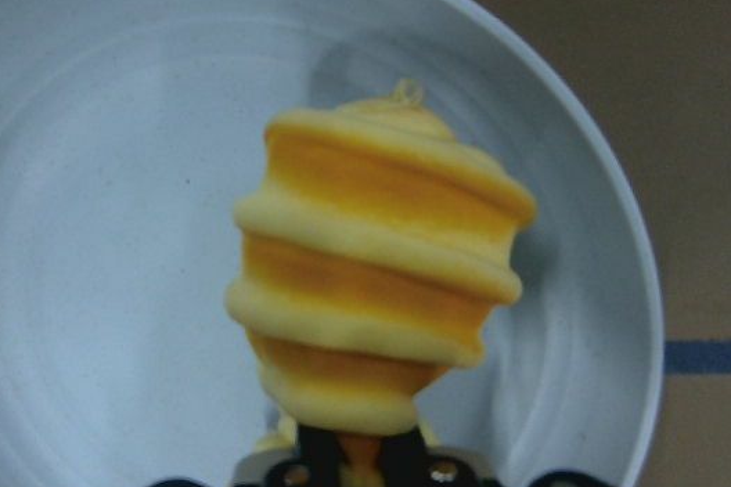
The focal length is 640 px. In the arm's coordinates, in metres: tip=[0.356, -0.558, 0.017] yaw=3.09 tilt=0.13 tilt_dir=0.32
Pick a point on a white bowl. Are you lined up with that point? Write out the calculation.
White bowl: pixel (58, 154)
Going straight down, the gripper lands at: (354, 386)
Gap right in the picture ≈ -0.077 m
Gap up in the picture ≈ 0.066 m
Picture right, in the arm's axes = (cos(yaw), sin(yaw)) = (cos(3.09), sin(3.09)) = (-0.999, 0.052)
Picture up, in the arm's axes = (-sin(yaw), cos(yaw)) = (-0.052, -0.999)
Move = gap right × picture right + gap up × picture up = -0.077 × (-0.999, 0.052) + 0.066 × (-0.052, -0.999) = (0.073, -0.070) m
Goal = tip + move = (0.356, -0.558) + (0.073, -0.070) = (0.429, -0.628) m
Distance to move = √(0.073² + (-0.070)²) = 0.101 m
Lined up (within 0.02 m)? 0.101 ≥ 0.02, so no
